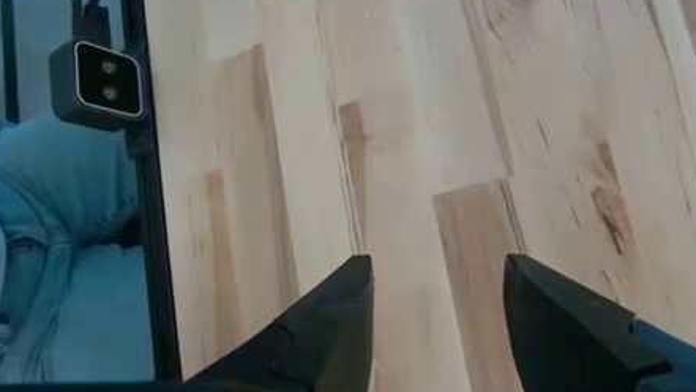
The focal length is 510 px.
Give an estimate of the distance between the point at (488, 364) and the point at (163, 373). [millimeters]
It comes to 211mm.
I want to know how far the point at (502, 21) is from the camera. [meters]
Approximately 0.253m.
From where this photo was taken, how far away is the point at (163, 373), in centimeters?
Close to 34.0cm.
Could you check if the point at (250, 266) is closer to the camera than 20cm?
No
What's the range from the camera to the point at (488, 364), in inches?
The point at (488, 364) sits about 9.5in away.
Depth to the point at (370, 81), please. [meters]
Somewhere near 0.286m.
